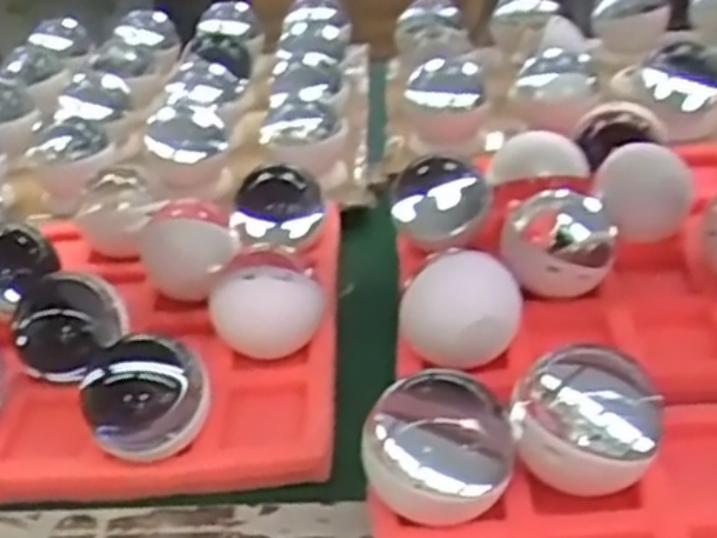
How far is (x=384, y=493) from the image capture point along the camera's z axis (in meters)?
0.489

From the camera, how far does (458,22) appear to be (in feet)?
3.439

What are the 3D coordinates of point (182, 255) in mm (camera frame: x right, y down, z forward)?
(-133, -10, 719)

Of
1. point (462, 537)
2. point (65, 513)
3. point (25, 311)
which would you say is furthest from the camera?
point (25, 311)

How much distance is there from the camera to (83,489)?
57.6 cm

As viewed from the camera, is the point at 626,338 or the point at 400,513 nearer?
the point at 400,513

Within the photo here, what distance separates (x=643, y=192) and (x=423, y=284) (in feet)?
0.743

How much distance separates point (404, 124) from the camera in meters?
0.920

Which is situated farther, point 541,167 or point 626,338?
point 541,167

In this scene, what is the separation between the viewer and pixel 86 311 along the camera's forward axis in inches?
24.97

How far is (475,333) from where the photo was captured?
60.7cm

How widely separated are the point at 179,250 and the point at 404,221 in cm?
17.1

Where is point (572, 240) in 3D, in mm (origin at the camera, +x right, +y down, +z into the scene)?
(137, -18, 616)

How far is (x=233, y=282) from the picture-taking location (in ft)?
2.079

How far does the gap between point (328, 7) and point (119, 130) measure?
27.3 centimetres

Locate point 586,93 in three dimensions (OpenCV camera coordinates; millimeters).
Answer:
(210, -162, 890)

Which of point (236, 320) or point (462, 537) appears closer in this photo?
point (462, 537)

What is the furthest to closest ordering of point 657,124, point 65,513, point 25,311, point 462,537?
point 657,124 > point 25,311 > point 65,513 > point 462,537

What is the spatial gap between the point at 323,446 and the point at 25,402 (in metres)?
0.208

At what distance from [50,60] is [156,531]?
2.259 feet

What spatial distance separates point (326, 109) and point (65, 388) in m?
0.364

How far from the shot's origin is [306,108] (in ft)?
2.812

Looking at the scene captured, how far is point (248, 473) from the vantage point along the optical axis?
0.572 meters
